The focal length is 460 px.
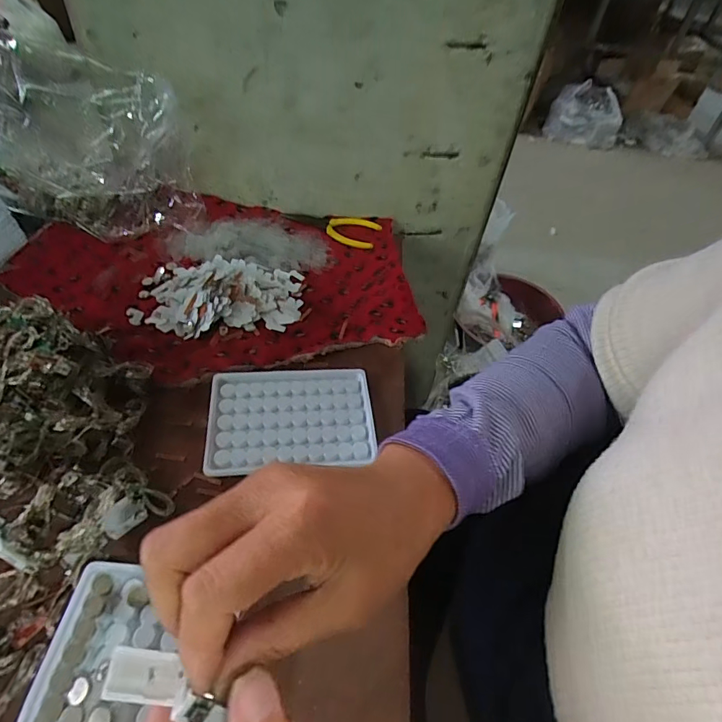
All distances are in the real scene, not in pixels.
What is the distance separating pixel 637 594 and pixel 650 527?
1.18 inches

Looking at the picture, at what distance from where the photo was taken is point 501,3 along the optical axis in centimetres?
44.9

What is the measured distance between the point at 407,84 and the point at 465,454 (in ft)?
1.36

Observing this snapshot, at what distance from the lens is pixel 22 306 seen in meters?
0.36

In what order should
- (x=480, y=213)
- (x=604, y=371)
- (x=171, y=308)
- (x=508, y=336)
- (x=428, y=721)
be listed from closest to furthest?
(x=604, y=371) < (x=428, y=721) < (x=171, y=308) < (x=480, y=213) < (x=508, y=336)

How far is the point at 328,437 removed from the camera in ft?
1.21

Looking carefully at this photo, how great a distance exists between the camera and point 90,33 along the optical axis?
453 mm

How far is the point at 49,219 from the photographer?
0.51 m

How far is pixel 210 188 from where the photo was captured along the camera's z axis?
0.57 m

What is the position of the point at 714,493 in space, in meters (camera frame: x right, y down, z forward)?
(0.149, 0.056, 0.195)

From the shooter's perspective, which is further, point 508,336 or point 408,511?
point 508,336

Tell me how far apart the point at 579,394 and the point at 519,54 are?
1.278ft

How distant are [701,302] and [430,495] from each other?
19.2 cm

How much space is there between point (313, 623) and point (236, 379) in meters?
0.24

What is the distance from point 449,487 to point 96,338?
0.32m

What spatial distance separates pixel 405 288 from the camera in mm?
508

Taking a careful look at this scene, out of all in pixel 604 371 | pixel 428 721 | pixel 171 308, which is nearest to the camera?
pixel 604 371

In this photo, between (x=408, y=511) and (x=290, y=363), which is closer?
(x=408, y=511)

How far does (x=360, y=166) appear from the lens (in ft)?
1.81

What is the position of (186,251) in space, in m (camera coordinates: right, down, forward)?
(-0.192, -0.121, 0.510)

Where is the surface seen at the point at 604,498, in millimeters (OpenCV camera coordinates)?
(128, 73, 244)

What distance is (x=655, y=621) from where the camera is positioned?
19.7cm

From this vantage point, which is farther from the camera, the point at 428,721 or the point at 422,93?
the point at 422,93
